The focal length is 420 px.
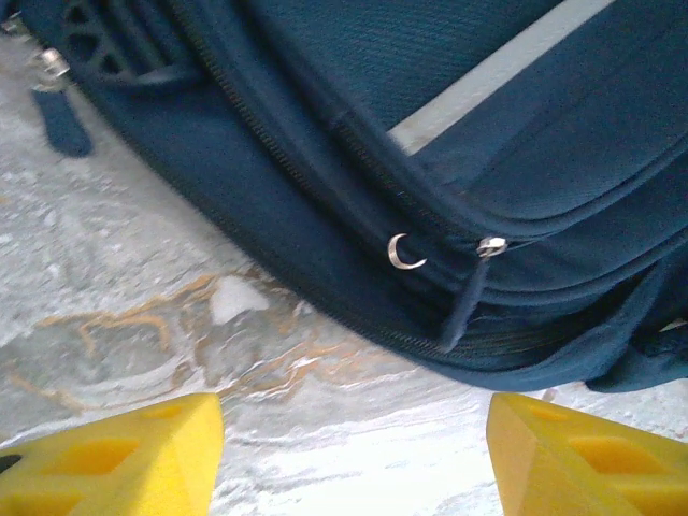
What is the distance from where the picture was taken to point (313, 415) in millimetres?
168

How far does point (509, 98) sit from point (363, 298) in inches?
2.98

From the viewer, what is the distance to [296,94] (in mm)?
123

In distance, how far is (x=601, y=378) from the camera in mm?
170

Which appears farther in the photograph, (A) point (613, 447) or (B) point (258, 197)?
(B) point (258, 197)

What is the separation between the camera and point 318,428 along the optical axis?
0.168m

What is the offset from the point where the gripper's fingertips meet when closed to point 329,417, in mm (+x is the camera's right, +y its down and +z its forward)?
(-9, 29, 77)

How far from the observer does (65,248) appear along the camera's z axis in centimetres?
15.2

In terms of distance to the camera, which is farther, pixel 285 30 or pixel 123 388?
pixel 123 388

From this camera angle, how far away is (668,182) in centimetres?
14.9

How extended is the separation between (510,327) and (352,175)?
7.4 cm

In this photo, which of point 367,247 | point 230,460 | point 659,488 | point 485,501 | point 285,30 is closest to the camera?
point 659,488

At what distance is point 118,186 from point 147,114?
4.8 cm

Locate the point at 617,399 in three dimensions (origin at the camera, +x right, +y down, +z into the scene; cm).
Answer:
(13.4, 7.0, 20.8)

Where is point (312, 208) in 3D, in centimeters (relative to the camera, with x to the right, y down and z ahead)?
(-1.2, -1.6, 13.3)

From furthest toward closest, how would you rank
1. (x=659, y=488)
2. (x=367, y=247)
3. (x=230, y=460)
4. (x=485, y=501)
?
(x=485, y=501) > (x=230, y=460) > (x=367, y=247) > (x=659, y=488)

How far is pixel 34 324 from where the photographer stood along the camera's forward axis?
14.6 cm

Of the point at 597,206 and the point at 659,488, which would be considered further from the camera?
the point at 597,206

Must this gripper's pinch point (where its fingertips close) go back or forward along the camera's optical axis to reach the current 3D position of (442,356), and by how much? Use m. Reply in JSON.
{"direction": "forward", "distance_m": 0.038}

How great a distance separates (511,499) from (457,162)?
85mm

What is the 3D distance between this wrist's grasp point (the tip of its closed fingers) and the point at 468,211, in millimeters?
65

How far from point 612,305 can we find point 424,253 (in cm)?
7.9

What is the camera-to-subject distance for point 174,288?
0.526 feet

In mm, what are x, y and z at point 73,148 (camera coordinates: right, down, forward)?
(-101, -40, 152)

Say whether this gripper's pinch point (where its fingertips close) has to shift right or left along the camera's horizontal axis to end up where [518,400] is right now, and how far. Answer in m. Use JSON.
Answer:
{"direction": "right", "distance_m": 0.033}

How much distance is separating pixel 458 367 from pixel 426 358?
0.011 metres

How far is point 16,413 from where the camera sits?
142mm
